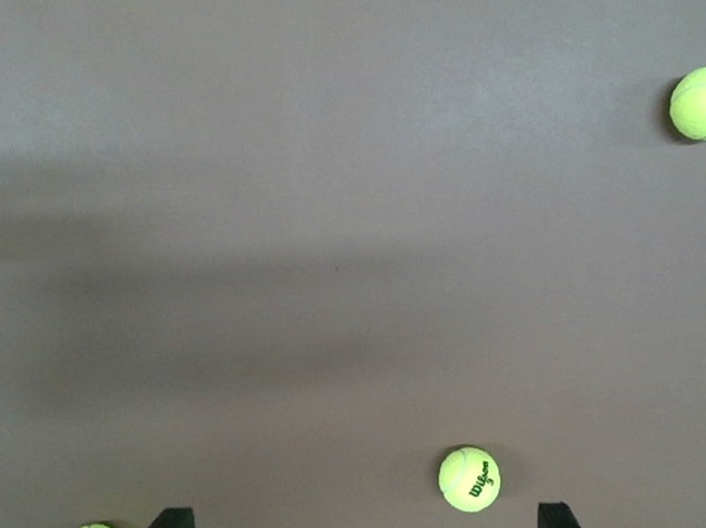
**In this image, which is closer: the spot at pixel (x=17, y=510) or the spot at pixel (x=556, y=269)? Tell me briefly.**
The spot at pixel (x=556, y=269), I think.

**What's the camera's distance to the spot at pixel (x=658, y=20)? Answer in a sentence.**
I'd estimate 0.551 m.

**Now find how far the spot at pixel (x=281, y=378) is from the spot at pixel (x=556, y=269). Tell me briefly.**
~0.329 m

